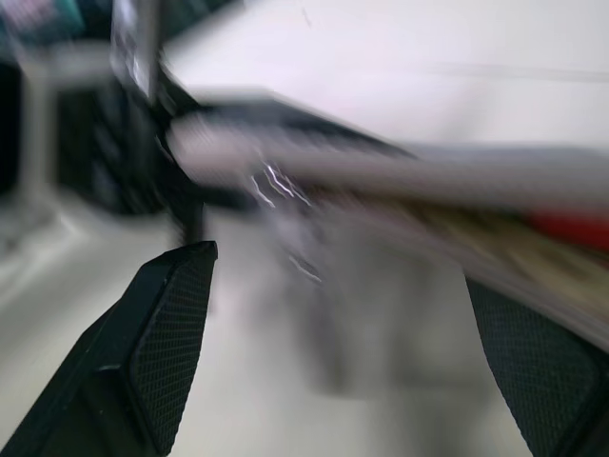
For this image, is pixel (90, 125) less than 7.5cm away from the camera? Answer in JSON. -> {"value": false}
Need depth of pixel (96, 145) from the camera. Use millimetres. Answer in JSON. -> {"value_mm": 115}
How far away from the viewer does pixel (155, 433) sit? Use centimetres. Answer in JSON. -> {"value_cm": 6.5}
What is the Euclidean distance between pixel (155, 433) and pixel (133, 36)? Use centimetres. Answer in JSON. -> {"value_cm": 10.2}
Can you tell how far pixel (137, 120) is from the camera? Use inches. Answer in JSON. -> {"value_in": 4.4}
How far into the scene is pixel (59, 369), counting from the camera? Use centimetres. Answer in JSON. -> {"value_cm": 5.7}
